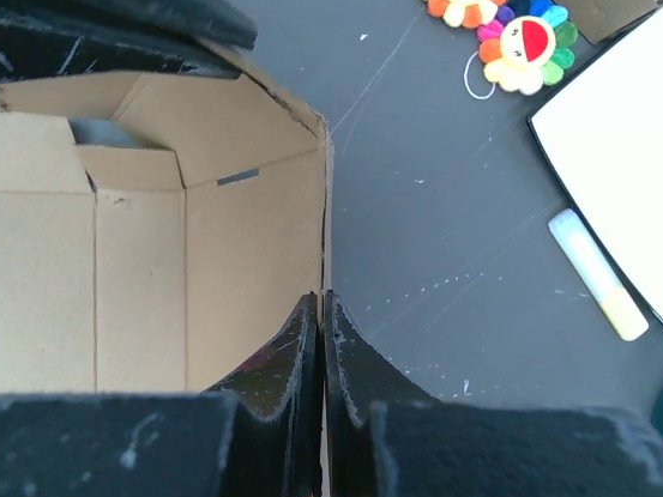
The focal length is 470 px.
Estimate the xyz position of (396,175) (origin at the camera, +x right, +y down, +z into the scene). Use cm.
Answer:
(4.8, -5.4, 34.7)

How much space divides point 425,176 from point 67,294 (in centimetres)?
25.9

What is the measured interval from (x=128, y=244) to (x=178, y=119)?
100 millimetres

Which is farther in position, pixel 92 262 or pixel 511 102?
pixel 511 102

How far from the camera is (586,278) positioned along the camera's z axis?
0.368 m

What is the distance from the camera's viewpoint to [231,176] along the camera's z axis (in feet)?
0.781

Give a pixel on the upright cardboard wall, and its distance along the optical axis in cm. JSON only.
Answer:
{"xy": [252, 273], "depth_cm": 22.6}

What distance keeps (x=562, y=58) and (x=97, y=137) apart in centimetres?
33.2

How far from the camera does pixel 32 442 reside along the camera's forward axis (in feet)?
0.103

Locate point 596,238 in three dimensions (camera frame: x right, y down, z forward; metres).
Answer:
(0.206, -0.007, 0.361)

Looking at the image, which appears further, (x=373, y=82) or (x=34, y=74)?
(x=373, y=82)

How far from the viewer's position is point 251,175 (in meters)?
0.221

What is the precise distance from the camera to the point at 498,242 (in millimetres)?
362

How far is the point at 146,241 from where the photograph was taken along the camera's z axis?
0.314 metres

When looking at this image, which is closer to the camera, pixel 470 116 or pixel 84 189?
pixel 84 189

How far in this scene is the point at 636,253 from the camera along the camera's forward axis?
0.364 m

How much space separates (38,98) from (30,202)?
0.066 m

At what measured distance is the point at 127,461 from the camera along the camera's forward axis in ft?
0.101
